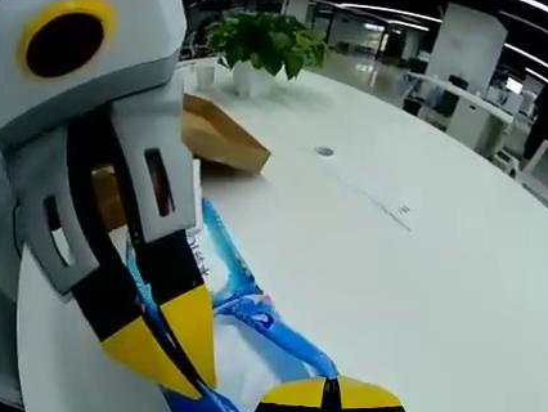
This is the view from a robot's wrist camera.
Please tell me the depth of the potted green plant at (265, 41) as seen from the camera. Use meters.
0.69 m
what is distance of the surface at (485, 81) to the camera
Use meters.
3.70 m
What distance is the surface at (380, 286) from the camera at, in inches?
11 in
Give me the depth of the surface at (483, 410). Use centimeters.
15 cm
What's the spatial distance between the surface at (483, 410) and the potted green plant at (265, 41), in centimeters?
90 cm
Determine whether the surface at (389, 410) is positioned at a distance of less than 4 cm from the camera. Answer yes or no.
no
